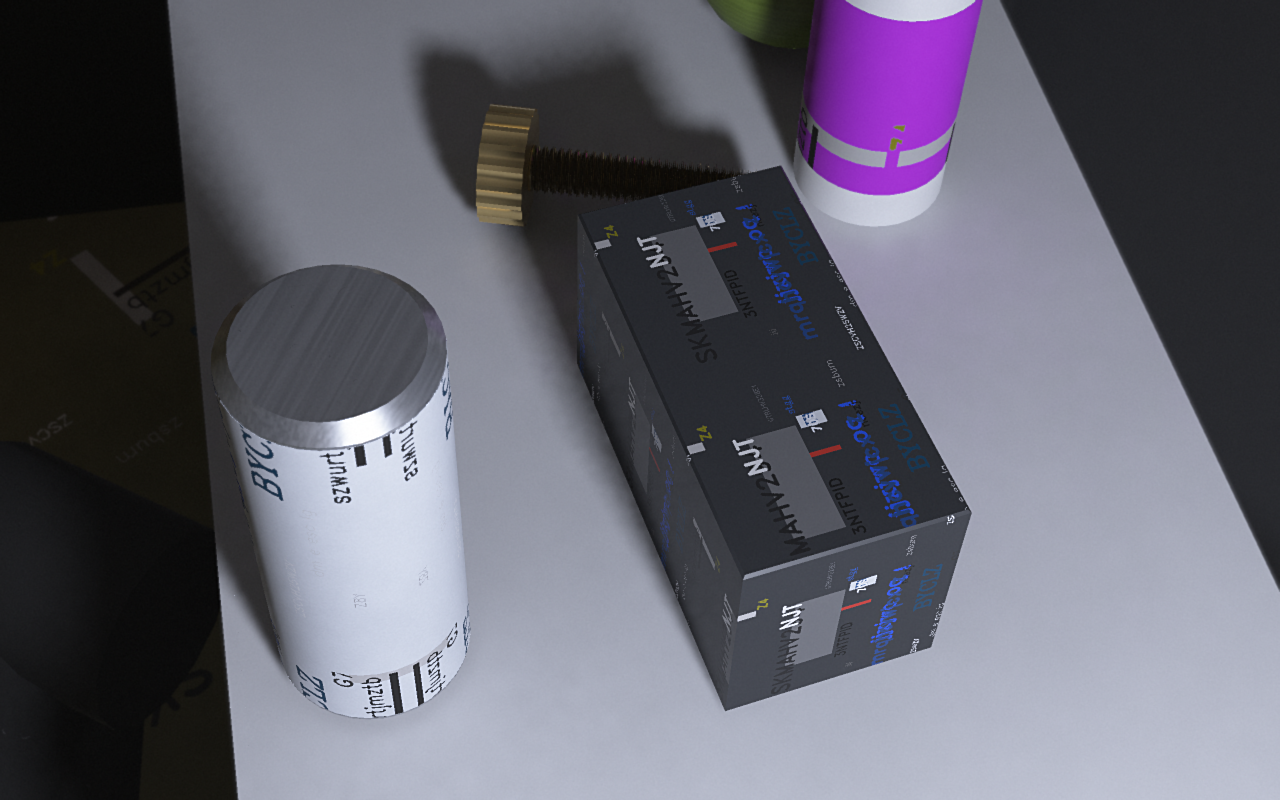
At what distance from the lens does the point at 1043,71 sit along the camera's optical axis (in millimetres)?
2727

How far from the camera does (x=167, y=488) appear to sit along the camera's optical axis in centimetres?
117.6

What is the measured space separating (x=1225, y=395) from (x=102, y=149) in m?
1.623

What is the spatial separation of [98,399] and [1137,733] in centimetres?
84.8

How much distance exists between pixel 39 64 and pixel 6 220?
0.438ft

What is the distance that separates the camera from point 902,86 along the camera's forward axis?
0.584 m

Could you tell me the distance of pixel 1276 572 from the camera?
7.303 ft

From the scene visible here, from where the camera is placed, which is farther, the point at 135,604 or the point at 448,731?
the point at 135,604

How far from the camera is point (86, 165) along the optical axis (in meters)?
1.168

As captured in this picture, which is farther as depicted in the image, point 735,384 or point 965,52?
point 965,52

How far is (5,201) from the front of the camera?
117.9 centimetres

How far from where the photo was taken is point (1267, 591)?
55.3 cm

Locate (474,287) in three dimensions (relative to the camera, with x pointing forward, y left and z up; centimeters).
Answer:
(61.4, 5.3, 3.6)

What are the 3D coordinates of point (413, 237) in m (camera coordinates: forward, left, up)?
(0.626, 0.074, 0.053)

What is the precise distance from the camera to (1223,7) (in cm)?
282.1

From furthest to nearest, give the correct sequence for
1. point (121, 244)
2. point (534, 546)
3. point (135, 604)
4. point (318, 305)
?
point (121, 244) > point (135, 604) > point (534, 546) > point (318, 305)

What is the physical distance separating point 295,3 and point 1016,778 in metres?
0.379
